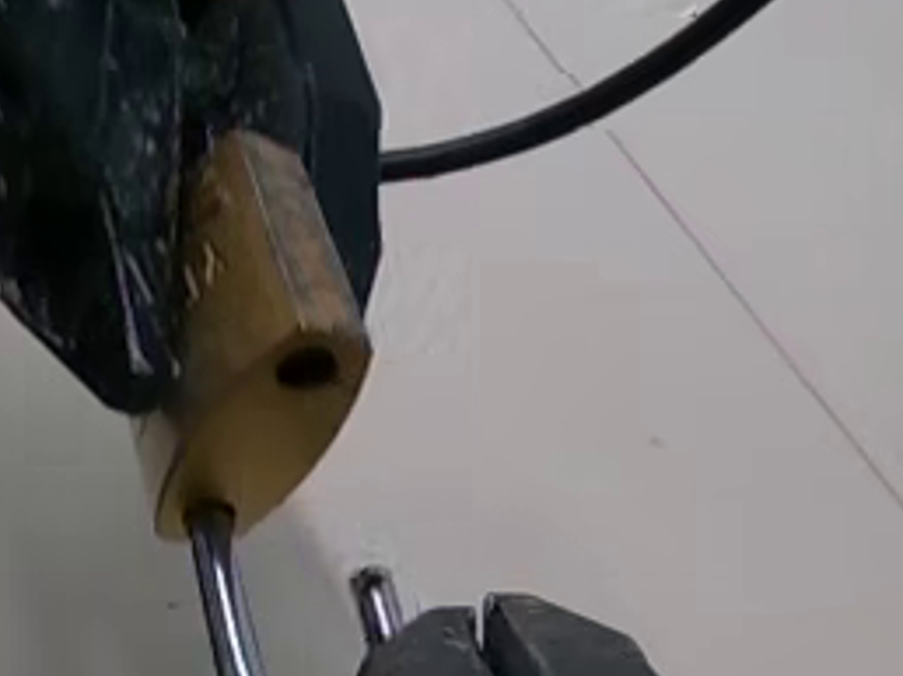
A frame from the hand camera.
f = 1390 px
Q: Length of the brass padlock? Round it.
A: 3 centimeters.
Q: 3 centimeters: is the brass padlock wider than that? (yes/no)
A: No.
